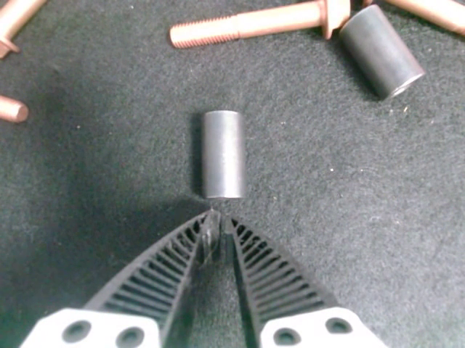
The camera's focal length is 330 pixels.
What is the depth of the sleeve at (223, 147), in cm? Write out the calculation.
Actual span ≈ 3.6 cm
Endpoints: (223, 110), (223, 198)
Span in the image = 198 − 110 = 88 px
Depth = focal length × actual span ÷ span in the image = 330 × 3.6 ÷ 88 = 13.5 cm
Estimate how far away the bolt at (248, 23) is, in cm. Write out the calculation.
Actual span ≈ 7.8 cm
Endpoints: (170, 29), (348, 17)
Span in the image = √((348 − 170)² + (29 − 17)²) = 178 px
Depth = focal length × actual span ÷ span in the image = 330 × 7.8 ÷ 178 = 14.5 cm
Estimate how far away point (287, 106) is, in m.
0.148
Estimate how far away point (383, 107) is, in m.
0.146
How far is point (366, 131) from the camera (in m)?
0.145
